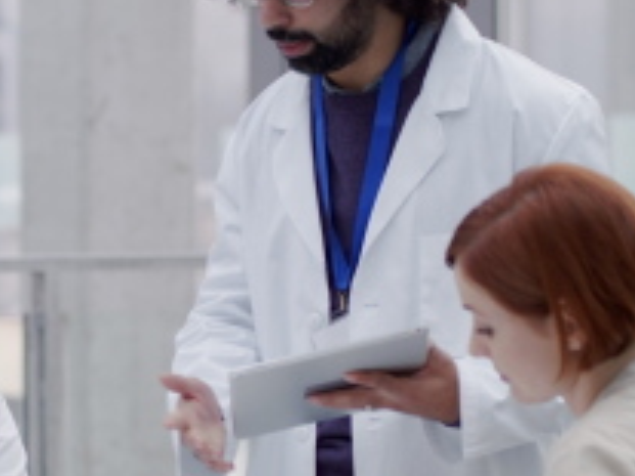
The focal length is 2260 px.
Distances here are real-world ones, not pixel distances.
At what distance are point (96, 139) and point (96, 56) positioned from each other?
30 centimetres

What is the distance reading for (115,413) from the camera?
6230mm

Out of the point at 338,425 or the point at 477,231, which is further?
the point at 338,425

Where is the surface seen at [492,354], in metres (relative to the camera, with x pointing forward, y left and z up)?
(2.36, -0.18, -0.12)

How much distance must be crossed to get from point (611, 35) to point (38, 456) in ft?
9.24

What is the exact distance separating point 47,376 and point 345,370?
3.17 metres

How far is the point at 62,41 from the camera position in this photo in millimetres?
8290

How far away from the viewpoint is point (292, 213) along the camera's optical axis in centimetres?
314

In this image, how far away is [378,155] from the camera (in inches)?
122

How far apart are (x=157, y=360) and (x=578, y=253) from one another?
4.17 metres

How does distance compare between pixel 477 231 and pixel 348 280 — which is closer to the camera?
pixel 477 231

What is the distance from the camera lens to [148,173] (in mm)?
8351

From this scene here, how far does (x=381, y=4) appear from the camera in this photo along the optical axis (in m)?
3.07

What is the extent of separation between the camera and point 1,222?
31.8ft

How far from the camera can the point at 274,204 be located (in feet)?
10.5

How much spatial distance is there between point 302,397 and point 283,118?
0.56 meters

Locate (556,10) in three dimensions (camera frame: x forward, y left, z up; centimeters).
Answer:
(776, -80, 77)

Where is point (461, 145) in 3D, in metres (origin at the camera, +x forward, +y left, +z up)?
(3.07, -0.19, 0.12)

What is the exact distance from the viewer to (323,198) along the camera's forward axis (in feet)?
10.3

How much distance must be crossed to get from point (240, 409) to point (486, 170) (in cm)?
56
